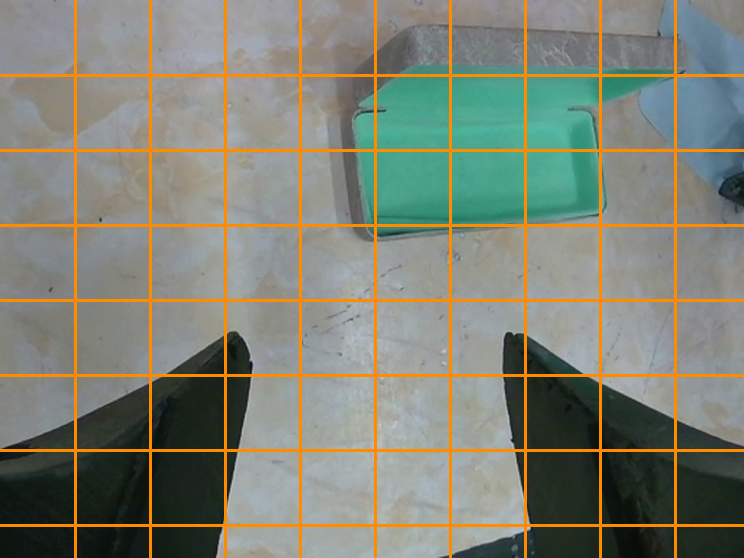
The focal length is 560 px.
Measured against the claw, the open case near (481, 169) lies right.
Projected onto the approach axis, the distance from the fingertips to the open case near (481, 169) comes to 17 centimetres.
